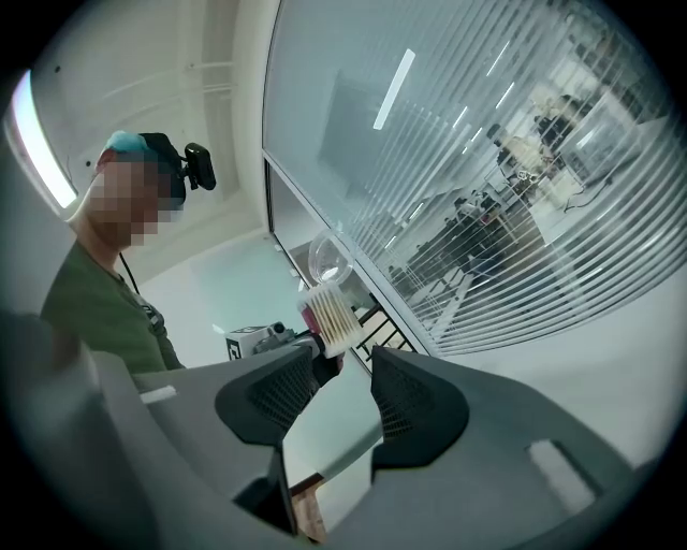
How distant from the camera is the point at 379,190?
1.497 ft

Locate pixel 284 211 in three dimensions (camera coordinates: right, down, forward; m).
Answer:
(-0.579, -0.562, 1.487)

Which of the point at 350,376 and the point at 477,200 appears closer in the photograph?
the point at 477,200

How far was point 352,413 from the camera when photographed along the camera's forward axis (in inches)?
44.33

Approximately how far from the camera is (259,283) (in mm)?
1439

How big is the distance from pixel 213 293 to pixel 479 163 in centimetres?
187.5

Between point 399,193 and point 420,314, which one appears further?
point 420,314

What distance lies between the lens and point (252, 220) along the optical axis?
187.9 centimetres

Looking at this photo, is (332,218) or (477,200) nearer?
(477,200)

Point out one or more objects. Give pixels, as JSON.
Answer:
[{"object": "clear round lid", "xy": [329, 259]}, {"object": "container", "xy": [331, 316]}]

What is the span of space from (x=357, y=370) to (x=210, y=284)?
1.60m

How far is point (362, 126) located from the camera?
378 mm

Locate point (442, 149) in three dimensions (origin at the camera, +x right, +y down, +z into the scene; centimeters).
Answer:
(21.5, -25.8, 27.4)

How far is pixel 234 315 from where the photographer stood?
1.25 meters

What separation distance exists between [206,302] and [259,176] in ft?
3.99

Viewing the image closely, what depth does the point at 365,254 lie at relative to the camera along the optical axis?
63.5cm

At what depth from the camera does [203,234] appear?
165.0cm

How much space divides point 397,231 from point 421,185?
0.512 feet
